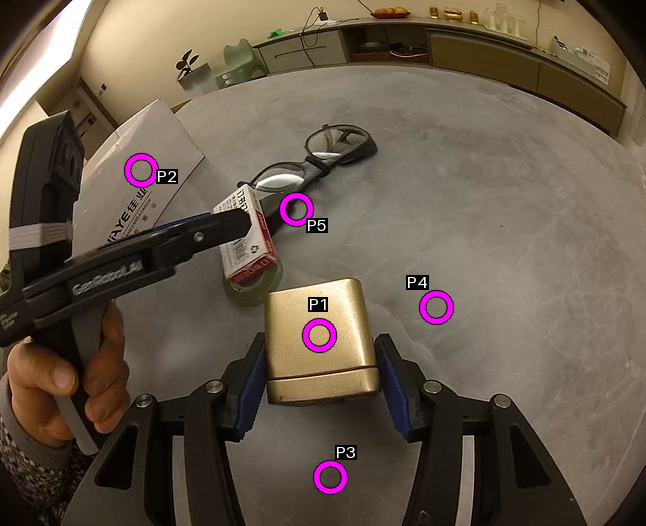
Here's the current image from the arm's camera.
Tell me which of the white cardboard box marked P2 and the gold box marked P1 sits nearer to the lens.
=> gold box
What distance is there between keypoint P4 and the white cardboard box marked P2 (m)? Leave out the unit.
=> 0.336
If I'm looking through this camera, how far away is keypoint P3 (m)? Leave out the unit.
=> 0.109
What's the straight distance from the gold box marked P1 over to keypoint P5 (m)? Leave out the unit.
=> 0.132
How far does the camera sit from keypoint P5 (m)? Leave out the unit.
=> 0.203
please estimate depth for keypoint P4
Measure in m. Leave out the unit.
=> 0.138
